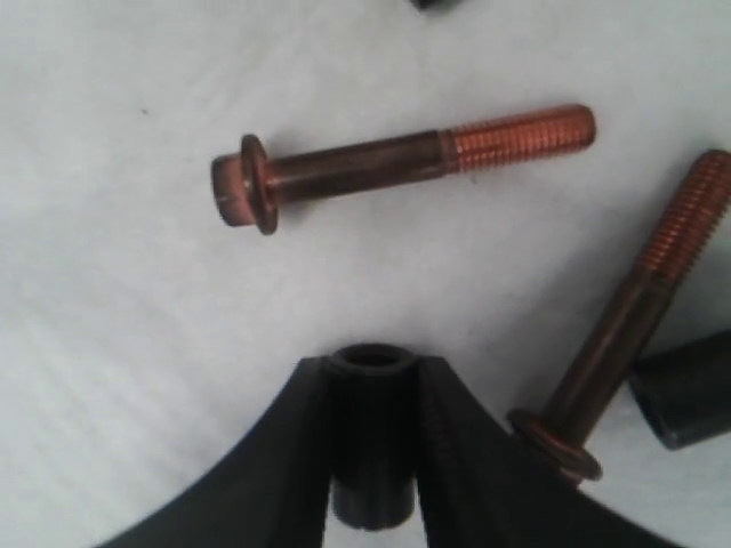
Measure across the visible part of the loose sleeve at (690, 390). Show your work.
Actual span ≈ 1.8 cm
Edge pixels: (676, 348), (707, 439)
Span in the image = √((707 - 676)² + (439 - 348)²) = 96 px
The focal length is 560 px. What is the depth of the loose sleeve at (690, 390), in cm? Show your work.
Distance = focal length · actual span / span in the image = 560 · 1.8 / 96 = 10.5 cm
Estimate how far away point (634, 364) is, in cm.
11.2
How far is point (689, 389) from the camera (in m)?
0.105
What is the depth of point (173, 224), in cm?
12.5
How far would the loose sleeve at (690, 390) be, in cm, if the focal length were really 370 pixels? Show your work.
Distance = focal length · actual span / span in the image = 370 · 1.8 / 96 = 6.9 cm
